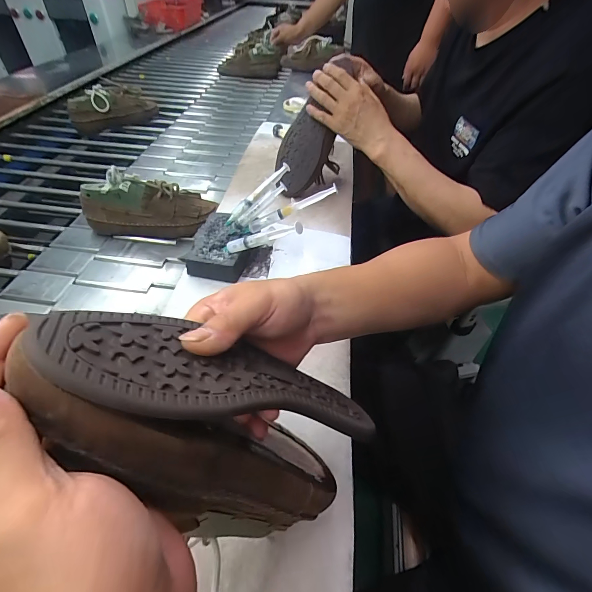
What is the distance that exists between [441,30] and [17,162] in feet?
4.266

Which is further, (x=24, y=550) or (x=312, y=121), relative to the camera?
(x=312, y=121)

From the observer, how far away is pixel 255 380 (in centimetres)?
21.1

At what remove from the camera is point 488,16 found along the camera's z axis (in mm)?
597

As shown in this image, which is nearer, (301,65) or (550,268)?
(550,268)

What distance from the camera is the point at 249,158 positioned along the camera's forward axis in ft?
2.581

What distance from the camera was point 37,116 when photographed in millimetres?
1030

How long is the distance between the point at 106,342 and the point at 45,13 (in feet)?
8.450

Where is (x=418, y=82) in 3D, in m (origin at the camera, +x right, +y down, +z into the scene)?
(0.430, -0.751, 1.185)

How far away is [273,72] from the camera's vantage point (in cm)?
144.5

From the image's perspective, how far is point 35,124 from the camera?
1004 millimetres

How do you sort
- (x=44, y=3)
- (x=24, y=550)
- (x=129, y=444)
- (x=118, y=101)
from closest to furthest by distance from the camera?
(x=24, y=550) → (x=129, y=444) → (x=118, y=101) → (x=44, y=3)

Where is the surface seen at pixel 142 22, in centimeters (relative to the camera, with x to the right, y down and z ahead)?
(-87.3, -155.8, 192.7)

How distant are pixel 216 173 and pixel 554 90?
693mm

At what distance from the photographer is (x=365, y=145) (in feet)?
1.942

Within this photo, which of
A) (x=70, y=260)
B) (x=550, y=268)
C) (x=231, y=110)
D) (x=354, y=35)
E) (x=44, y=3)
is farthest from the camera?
(x=44, y=3)

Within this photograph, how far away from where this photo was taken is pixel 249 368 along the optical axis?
0.725 ft

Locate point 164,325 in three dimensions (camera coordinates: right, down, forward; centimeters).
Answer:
(-8.2, 1.8, 21.2)

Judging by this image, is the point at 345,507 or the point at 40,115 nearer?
the point at 345,507

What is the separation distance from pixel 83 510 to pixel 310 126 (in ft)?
2.138

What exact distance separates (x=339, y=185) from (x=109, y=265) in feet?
1.576

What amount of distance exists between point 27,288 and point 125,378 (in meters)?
0.529

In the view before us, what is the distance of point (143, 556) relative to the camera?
0.119 metres
